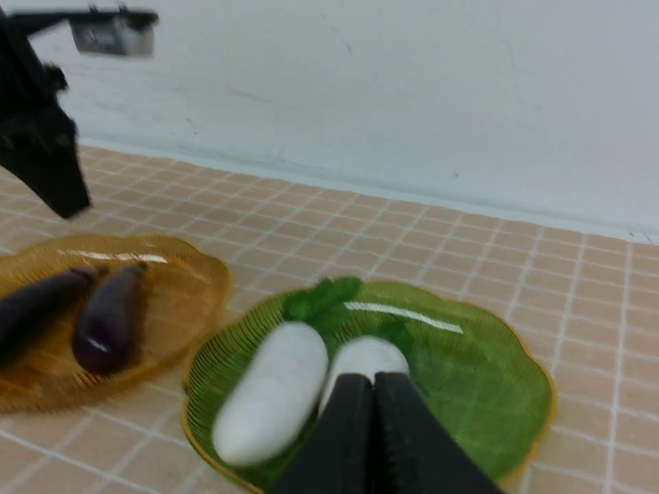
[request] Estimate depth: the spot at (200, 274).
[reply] around 22.4in
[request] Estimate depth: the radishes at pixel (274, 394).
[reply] around 15.1in
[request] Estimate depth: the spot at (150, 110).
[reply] around 37.1in
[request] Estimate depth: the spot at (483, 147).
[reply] around 29.6in
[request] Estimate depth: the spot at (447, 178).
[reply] around 31.1in
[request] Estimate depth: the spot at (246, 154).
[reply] around 35.7in
